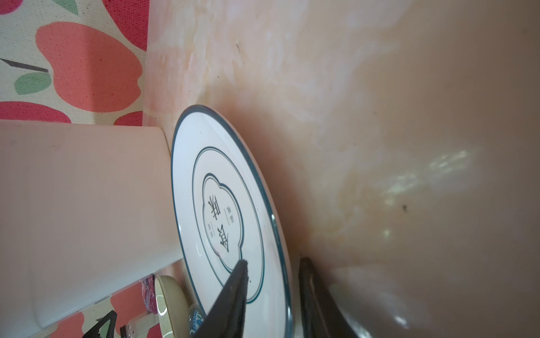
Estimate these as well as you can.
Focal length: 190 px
the thin-rimmed white plate at pixel 229,229 left/right of gripper:
left
TCP to the thin-rimmed white plate at pixel 229,229 along tool axis:
0.04 metres
